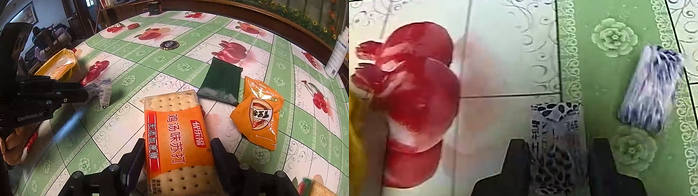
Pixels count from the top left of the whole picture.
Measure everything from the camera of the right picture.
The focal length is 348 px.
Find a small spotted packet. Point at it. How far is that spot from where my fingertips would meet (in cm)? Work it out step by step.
Where the fingertips would meet: at (557, 149), depth: about 13.1 cm
Small spotted packet: at (555, 148), depth: about 12.1 cm
Forward = object depth - fingertip depth = 12.1 - 13.1 = -1.0 cm
Right of the fingertips: about 0.0 cm
Down from the fingertips: about -0.3 cm
Distance = sqrt(forward^2 + right^2 + down^2) = sqrt((-1.0)^2 + 0.0^2 + (-0.3)^2) = 1.0 cm
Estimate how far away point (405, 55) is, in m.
0.17
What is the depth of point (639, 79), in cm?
14.7
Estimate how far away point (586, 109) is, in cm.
14.9
